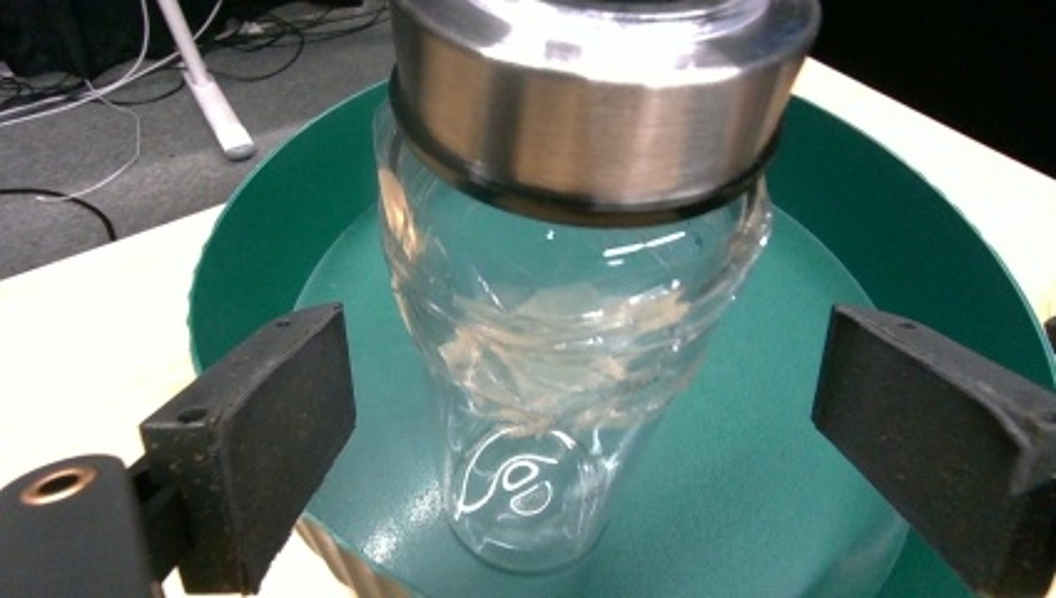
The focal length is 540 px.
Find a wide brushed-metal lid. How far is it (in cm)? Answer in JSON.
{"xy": [581, 105], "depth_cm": 5.1}
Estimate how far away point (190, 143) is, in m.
1.37
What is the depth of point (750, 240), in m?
0.07
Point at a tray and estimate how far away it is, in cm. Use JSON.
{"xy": [750, 514], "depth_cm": 19.4}
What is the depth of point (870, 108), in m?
0.43
